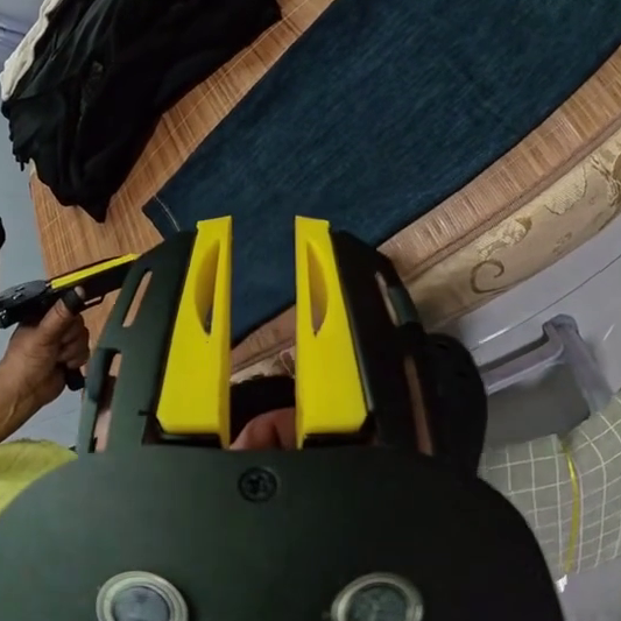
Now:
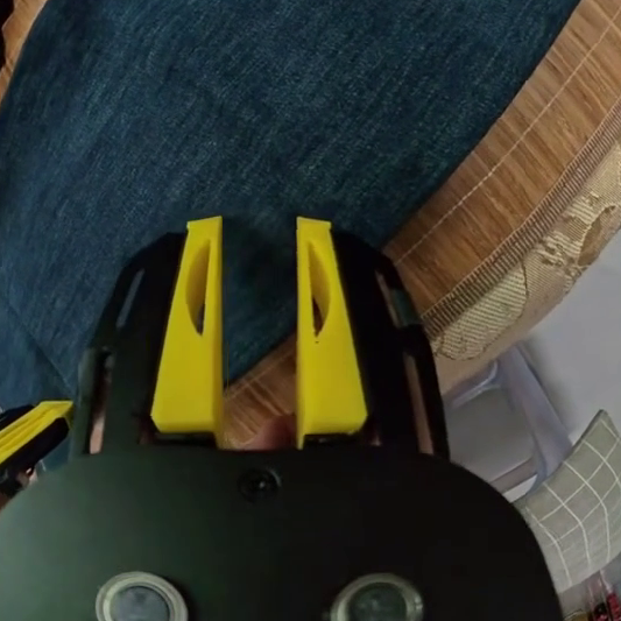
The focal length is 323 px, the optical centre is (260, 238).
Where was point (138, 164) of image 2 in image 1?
[398, 88]
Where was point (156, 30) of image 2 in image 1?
[413, 27]
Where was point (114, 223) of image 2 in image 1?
[377, 115]
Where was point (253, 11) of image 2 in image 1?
[465, 31]
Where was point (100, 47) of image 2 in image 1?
[376, 27]
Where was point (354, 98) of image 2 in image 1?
[510, 77]
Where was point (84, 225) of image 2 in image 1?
[353, 115]
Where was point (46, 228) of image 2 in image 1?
[318, 116]
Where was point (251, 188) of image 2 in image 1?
[461, 107]
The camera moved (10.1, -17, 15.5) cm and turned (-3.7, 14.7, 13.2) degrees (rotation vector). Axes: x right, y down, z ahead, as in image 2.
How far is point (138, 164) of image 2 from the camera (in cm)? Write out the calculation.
In image 1: (398, 88)
Lens distortion: too large to triangulate
Depth ≈ 18.7 cm
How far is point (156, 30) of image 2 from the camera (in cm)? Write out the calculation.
In image 1: (413, 27)
Lens distortion: too large to triangulate
Depth ≈ 17.3 cm
